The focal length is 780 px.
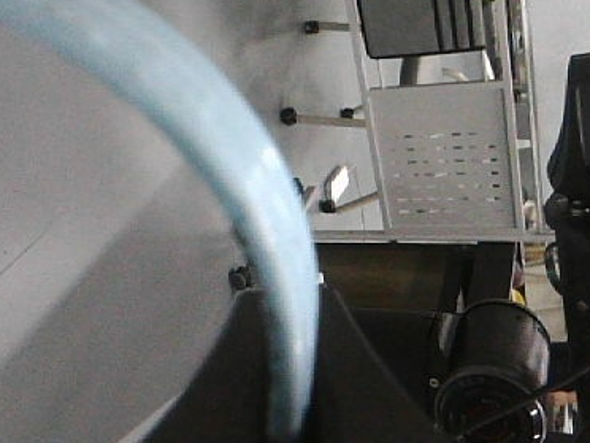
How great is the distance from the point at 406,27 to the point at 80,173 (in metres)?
0.89

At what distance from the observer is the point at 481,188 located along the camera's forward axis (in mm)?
2088

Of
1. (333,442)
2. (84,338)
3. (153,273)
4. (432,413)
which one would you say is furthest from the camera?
(153,273)

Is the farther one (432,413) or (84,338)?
(84,338)

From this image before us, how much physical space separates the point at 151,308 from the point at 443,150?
0.87m

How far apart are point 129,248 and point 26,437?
0.43 meters

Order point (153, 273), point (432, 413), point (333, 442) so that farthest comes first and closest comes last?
point (153, 273) > point (432, 413) > point (333, 442)

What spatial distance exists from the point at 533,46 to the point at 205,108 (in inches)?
74.99

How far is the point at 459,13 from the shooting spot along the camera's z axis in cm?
185.7

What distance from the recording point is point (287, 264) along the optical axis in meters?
0.09

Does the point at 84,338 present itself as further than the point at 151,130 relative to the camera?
No

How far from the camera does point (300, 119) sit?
2.45 meters

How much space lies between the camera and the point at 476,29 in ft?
6.10

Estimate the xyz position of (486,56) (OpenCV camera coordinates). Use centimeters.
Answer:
(47.5, -41.0, 192.4)

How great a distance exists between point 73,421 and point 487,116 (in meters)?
1.20

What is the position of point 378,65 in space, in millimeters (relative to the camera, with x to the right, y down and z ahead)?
(227, -422, 2103)

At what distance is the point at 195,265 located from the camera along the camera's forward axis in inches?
74.20

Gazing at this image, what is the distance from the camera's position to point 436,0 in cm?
184.8

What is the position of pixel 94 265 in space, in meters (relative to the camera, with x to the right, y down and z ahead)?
(-0.389, 0.086, 1.530)

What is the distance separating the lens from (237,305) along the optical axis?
4.39 inches

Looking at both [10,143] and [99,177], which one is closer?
[10,143]

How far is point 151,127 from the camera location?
67.75 inches

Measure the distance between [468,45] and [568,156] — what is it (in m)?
1.54
